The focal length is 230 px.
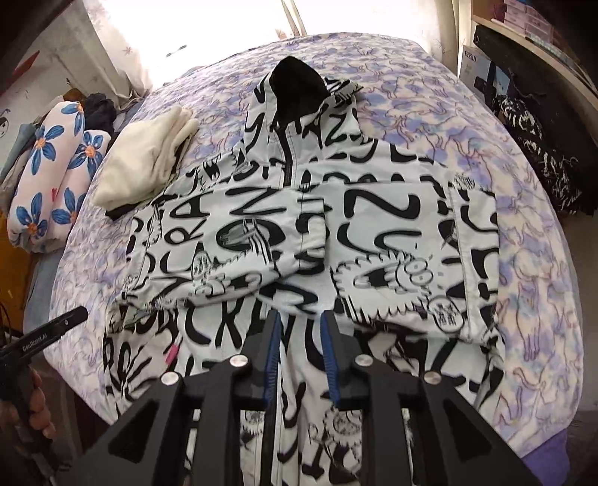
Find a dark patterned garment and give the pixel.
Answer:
(534, 149)

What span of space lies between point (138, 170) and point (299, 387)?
1.774 ft

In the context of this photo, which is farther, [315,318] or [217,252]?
[217,252]

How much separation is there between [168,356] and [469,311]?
0.414 meters

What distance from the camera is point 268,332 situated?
0.098 meters

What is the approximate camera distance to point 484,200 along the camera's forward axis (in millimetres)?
254

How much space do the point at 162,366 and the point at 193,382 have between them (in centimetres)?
29.1

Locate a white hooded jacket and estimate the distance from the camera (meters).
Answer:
(299, 224), 0.302 meters

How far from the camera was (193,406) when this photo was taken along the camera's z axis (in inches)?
2.37

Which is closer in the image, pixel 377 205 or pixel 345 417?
pixel 345 417

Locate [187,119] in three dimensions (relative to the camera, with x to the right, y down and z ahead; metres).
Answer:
(-0.307, -0.377, 0.485)

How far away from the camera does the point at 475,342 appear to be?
19.1 cm

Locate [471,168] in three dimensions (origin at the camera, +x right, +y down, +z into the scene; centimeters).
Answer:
(30.6, -15.8, 29.8)

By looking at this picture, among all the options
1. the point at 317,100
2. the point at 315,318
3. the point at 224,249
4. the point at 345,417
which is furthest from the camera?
the point at 317,100

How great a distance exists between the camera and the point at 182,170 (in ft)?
1.568

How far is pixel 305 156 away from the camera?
37.9 centimetres

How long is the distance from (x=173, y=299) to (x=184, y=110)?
0.509 meters

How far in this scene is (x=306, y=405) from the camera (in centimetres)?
21.3

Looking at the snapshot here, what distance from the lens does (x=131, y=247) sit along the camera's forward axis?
38.3 centimetres
